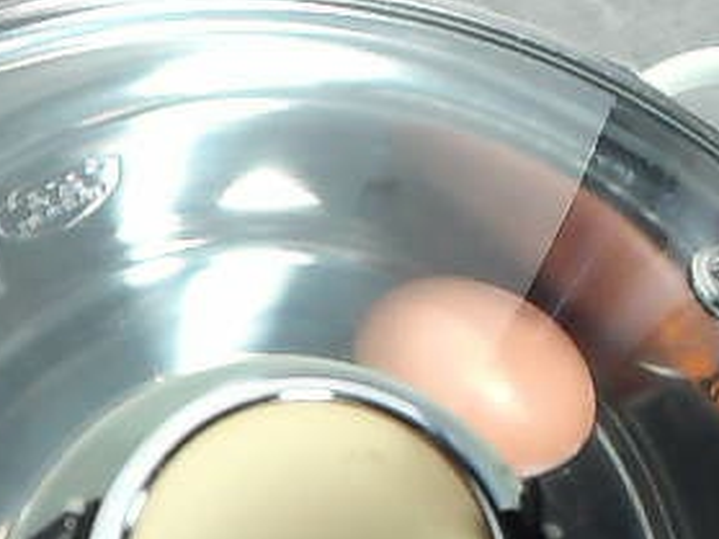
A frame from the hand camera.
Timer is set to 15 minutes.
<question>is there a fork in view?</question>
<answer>No, there's no fork in view.</answer>
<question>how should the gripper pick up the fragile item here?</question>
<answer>Close slowly with light force around the egg so the shell doesn't crack.</answer>
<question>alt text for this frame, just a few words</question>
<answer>Brown egg in a shiny metal container</answer>
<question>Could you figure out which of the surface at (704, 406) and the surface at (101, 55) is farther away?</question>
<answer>surface at (704, 406)</answer>
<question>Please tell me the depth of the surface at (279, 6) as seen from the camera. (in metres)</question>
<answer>0.202</answer>
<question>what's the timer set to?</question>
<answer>15 minutes</answer>
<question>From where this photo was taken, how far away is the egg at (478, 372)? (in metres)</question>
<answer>0.244</answer>
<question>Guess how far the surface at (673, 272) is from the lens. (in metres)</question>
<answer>0.221</answer>
